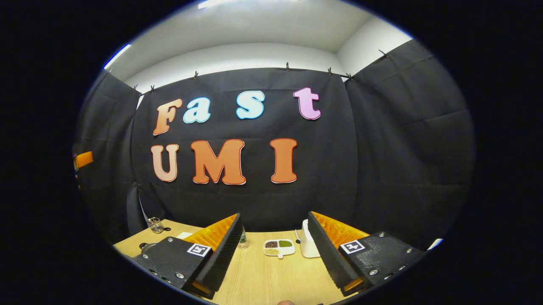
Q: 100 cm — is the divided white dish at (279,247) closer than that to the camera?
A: Yes
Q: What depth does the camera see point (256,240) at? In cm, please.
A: Approximately 62.1 cm
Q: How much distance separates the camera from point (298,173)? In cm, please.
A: Approximately 84.3 cm
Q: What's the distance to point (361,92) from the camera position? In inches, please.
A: Approximately 31.8 in
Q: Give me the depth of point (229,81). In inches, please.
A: Approximately 34.2 in
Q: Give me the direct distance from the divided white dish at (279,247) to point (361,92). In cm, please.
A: Approximately 131.7 cm
